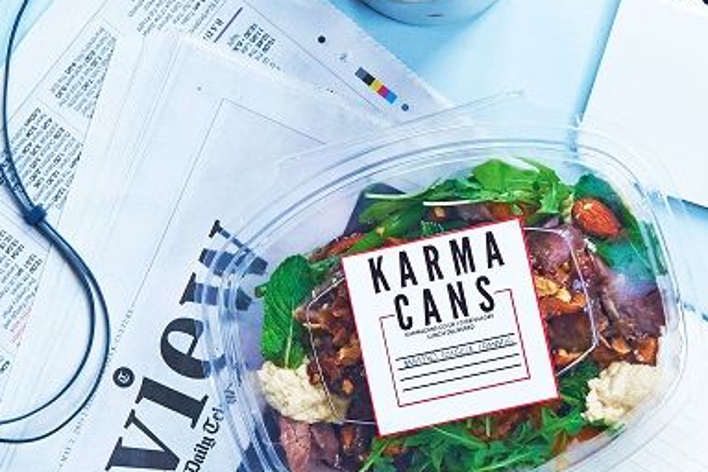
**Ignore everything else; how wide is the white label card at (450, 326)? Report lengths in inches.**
Something like 2.8 inches.

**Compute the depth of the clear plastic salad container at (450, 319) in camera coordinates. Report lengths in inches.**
Looks like 28.7 inches.

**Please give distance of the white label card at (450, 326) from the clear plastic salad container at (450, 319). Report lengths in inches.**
It comes to 0.1 inches.

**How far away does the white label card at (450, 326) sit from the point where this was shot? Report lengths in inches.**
The white label card at (450, 326) sits about 28.7 inches away.

